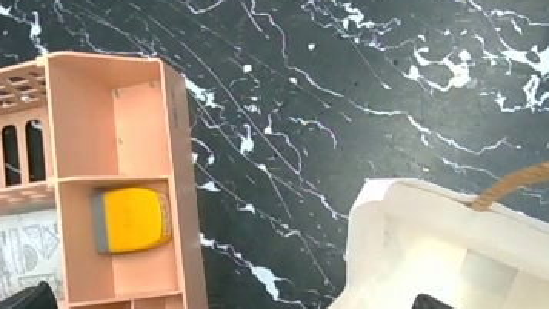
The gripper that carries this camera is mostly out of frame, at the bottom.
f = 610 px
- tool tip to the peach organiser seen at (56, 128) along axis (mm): 219
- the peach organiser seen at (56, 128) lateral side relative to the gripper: left
